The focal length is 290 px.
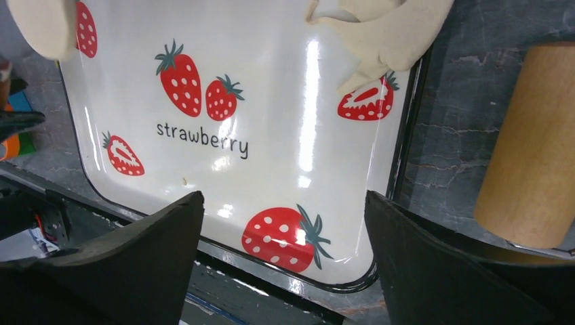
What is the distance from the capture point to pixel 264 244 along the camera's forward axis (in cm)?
27.2

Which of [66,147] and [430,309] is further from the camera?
[66,147]

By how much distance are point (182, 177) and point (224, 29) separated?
0.491 ft

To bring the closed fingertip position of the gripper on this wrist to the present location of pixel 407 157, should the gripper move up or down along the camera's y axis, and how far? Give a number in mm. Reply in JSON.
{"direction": "up", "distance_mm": 21}

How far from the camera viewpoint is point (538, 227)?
13.8 cm

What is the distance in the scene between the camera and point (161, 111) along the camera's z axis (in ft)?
0.919

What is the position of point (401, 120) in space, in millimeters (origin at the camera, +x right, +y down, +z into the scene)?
(73, -27, 185)

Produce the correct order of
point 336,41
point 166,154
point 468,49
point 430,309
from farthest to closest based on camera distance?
point 166,154, point 336,41, point 468,49, point 430,309

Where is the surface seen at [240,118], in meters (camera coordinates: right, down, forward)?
(-0.038, -0.037, 0.241)

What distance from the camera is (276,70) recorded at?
213 mm

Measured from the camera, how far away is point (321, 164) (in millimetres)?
222

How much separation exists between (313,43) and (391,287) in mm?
154

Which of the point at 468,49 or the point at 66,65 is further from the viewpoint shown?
the point at 66,65

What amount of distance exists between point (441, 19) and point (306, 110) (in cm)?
9.9

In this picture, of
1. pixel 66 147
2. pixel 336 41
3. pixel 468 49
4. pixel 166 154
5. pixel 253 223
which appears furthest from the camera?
pixel 66 147

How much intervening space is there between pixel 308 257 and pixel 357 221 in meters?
0.059

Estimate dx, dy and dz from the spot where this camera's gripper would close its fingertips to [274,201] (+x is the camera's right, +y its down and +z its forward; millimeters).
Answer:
(-9, 16, 105)

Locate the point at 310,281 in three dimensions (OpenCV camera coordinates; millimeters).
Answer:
(22, 106, 263)

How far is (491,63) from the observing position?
15.8 cm

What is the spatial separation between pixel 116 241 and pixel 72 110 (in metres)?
0.320

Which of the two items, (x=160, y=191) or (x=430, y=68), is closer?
(x=430, y=68)

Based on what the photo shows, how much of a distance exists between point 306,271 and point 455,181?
140 mm

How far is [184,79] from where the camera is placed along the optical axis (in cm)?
25.4

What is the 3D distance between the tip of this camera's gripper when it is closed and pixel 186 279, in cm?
5.8

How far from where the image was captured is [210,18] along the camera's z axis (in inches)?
8.79

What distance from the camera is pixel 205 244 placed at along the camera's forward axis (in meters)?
0.322

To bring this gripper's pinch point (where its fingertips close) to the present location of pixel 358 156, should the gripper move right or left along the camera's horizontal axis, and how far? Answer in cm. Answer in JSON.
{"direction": "right", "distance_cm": 5.2}
